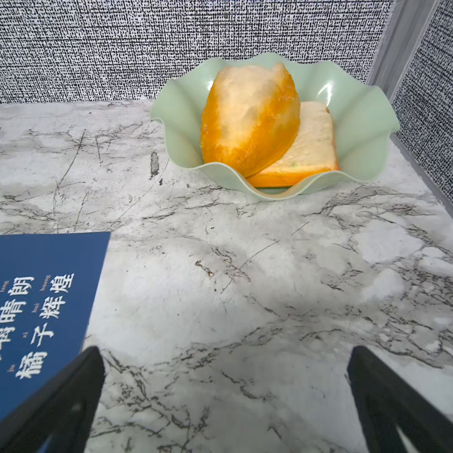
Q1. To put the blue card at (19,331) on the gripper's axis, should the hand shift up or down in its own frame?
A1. Down

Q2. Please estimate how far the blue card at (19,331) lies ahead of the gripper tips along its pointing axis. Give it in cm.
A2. Around 5.8 cm

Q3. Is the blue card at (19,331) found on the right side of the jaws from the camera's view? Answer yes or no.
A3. No

